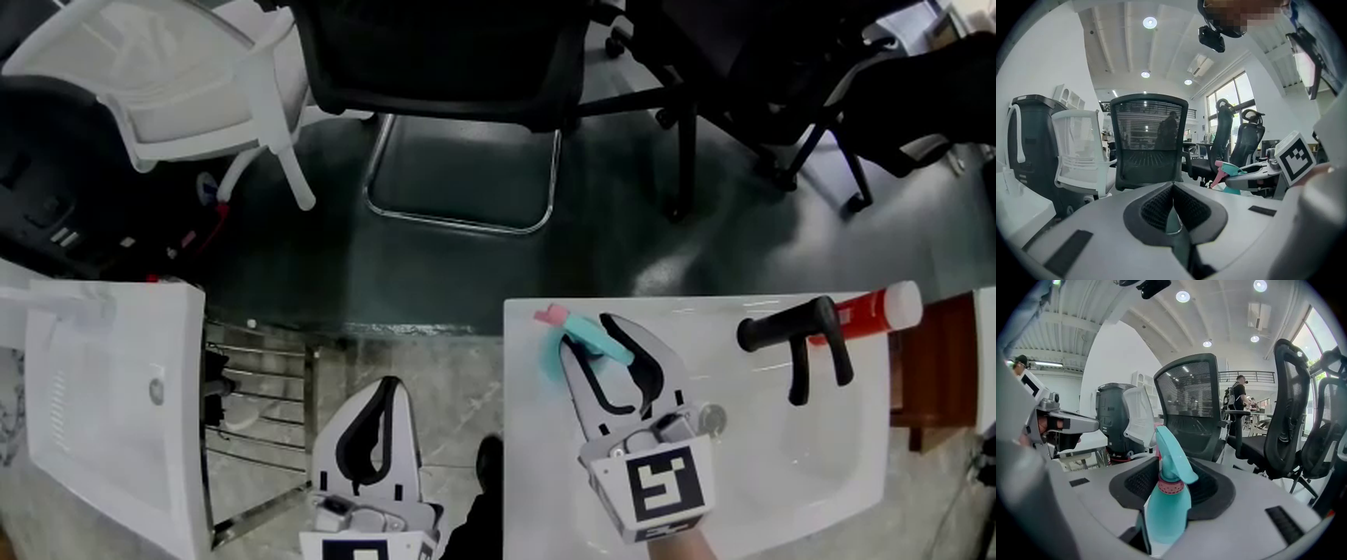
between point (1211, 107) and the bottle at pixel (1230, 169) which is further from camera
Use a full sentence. Measured from the camera, the farther of point (1211, 107) and the bottle at pixel (1230, 169) is point (1211, 107).
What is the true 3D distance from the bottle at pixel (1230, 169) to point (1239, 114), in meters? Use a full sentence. The straight-line distance between the bottle at pixel (1230, 169) and point (1239, 114) is 4.85 m.
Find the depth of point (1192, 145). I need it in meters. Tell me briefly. Point (1192, 145) lies at roughly 0.78 m from the camera.
